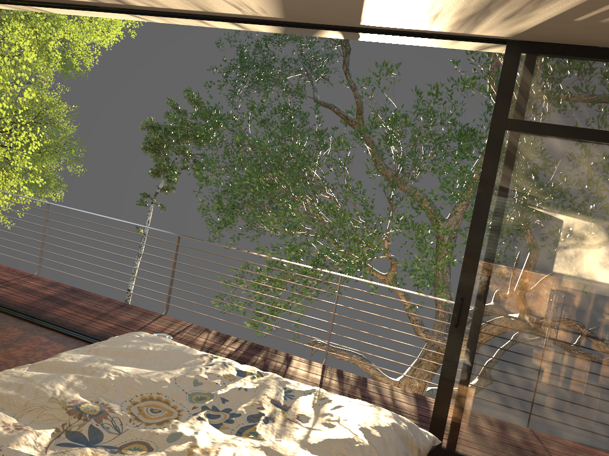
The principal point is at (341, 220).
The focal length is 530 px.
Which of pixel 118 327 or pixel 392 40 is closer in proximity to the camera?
pixel 392 40

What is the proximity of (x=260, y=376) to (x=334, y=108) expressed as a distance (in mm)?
10079

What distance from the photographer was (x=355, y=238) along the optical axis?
702 centimetres

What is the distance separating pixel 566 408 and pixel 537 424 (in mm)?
179

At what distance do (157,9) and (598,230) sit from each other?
3.17 metres

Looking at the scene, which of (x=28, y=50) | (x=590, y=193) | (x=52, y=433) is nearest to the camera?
(x=52, y=433)

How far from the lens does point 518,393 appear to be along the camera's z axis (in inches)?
115

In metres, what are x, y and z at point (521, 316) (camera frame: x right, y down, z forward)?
(1.00, 0.53, 2.92)

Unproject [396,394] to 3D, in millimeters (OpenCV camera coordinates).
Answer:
(426, 1340, 4032)

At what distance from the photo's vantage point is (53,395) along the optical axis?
1821 millimetres

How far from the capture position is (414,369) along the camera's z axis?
1186 centimetres

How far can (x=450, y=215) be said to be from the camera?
40.1 ft

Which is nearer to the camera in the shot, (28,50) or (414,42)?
(414,42)

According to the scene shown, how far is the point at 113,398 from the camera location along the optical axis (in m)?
1.93

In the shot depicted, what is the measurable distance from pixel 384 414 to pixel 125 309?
3.47 m

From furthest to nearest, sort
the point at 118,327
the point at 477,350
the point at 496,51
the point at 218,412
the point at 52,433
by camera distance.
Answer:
the point at 118,327 > the point at 496,51 > the point at 477,350 > the point at 218,412 > the point at 52,433

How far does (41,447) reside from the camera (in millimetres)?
1545

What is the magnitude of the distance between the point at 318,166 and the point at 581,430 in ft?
19.8

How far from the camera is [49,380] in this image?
1932mm

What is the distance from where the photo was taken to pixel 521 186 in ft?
9.57

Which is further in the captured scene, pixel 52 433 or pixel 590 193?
pixel 590 193

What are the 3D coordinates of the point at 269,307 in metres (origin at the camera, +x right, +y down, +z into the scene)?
(-1.16, 1.41, 8.42)

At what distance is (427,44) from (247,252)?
7.62ft
